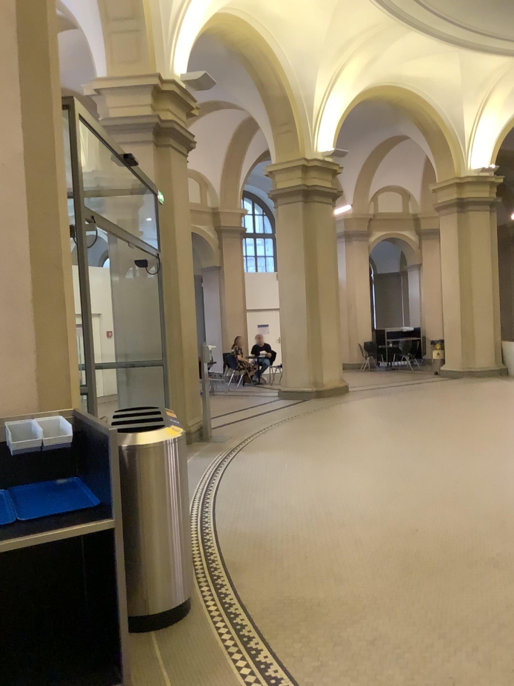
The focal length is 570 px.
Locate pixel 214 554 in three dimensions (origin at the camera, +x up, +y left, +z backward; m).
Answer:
(-1.42, 0.29, -3.77)

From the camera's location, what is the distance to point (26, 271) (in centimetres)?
283

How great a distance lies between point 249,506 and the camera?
185 inches

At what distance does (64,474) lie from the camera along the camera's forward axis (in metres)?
2.75

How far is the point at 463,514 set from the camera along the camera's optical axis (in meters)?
4.30

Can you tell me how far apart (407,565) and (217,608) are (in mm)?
1218

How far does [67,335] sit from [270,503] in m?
2.42

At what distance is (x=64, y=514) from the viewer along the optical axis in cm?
217

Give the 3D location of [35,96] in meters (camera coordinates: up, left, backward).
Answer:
(1.28, 1.17, -2.96)

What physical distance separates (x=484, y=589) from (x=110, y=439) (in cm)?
230

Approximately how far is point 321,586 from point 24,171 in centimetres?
278

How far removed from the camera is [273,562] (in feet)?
11.9

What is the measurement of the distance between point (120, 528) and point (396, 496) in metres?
3.12

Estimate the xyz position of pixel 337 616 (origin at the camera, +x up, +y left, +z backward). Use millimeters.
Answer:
(-1436, -414, -2955)

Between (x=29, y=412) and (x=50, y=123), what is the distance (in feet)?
5.07

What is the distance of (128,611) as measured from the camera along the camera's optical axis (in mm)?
2930

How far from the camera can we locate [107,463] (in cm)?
222

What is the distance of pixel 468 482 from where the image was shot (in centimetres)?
498
